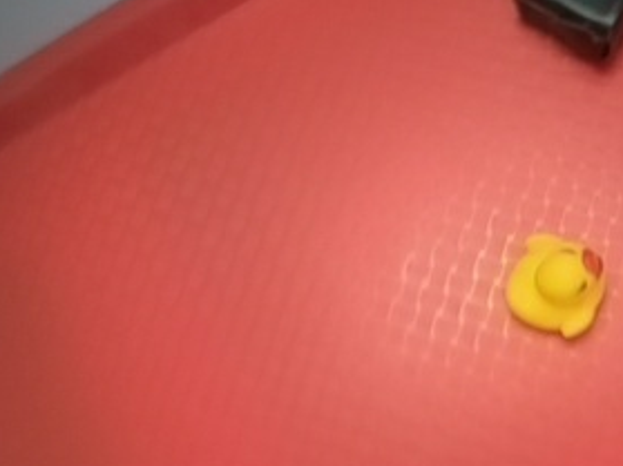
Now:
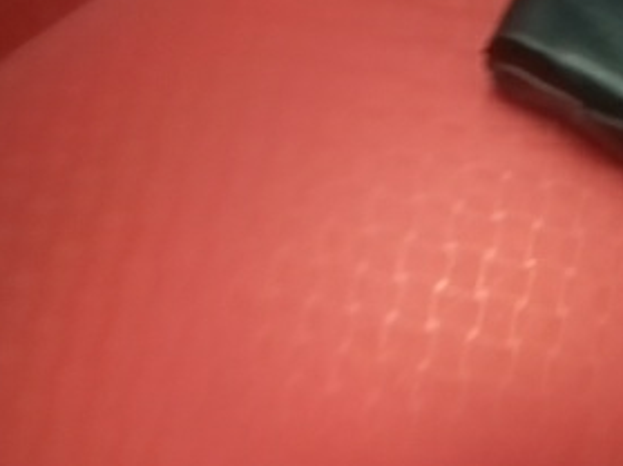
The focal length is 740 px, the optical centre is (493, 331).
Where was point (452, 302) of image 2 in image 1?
[485, 127]
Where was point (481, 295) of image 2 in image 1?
[502, 124]
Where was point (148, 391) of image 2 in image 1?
[319, 164]
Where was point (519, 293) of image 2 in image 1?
[522, 124]
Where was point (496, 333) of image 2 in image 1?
[508, 144]
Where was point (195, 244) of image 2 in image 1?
[352, 90]
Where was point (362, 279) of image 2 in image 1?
[439, 113]
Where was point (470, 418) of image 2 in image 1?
[489, 188]
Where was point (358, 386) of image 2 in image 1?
[430, 168]
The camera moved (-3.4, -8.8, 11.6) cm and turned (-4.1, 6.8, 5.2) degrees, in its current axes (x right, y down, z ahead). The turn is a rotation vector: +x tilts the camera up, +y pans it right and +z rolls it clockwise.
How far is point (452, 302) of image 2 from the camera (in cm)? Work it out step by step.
In image 1: (485, 127)
Lens distortion: small
With the camera's turn undone = (485, 127) rotated by (4.1, -6.8, -5.2) degrees = (374, 72)
Disparity in y = 72 - 302 = -230 px
Pixels from centre = 72 - 331 = -259 px
Depth = (focal length × move down - pixels from centre × move ahead) / disparity = (740 × (-8.8) - (-259) × 11.6) / (-230) = (-6512 - (-3004.4)) / (-230) = -3507.6 / (-230) = 15.3 cm
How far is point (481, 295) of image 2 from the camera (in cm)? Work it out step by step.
In image 1: (502, 124)
Lens distortion: small
With the camera's turn undone = (502, 124) rotated by (4.1, -6.8, -5.2) degrees = (391, 68)
Disparity in y = 68 - 295 = -227 px
Pixels from centre = 68 - 331 = -263 px
Depth = (focal length × move down - pixels from centre × move ahead) / disparity = (740 × (-8.8) - (-263) × 11.6) / (-227) = (-6512 - (-3050.8)) / (-227) = -3461.2 / (-227) = 15.2 cm
